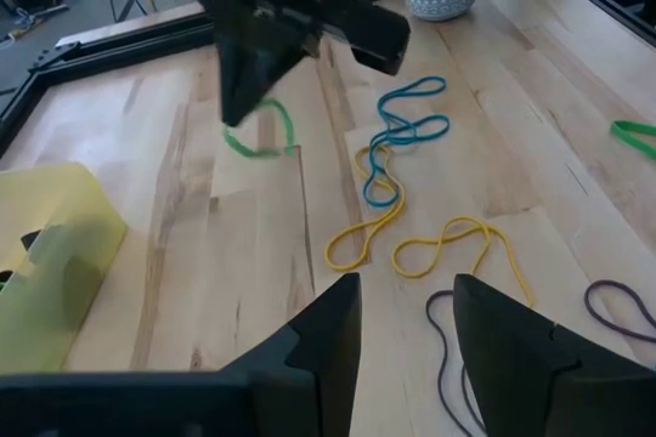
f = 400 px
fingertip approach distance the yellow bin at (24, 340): 110 mm.
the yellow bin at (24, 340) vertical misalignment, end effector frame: Down: 100 mm.
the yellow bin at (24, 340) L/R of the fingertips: Left.
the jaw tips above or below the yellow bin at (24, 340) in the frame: Above.
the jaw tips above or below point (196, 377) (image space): Above.
